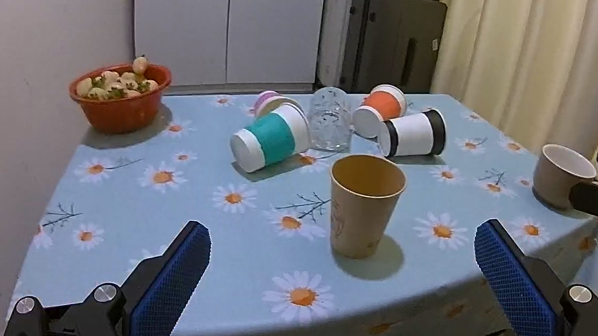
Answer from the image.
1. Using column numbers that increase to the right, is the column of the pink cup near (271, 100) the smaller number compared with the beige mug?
yes
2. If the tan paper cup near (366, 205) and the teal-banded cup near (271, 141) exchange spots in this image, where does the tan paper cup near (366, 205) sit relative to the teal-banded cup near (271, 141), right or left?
left
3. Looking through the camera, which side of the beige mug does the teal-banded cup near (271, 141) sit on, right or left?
left
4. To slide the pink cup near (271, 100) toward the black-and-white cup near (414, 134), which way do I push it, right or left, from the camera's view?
right
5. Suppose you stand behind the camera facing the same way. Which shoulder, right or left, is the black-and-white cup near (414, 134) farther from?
left
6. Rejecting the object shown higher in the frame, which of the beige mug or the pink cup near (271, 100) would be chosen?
the beige mug
